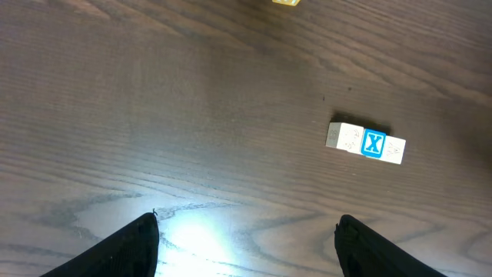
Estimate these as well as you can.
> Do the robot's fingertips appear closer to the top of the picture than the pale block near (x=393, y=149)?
No.
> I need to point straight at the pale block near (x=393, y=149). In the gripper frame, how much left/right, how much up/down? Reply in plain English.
Move 6.9 inches to the right and 2.8 inches down.
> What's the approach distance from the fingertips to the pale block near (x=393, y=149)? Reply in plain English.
Something like 7.5 inches.
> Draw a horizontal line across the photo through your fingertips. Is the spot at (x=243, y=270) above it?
No.
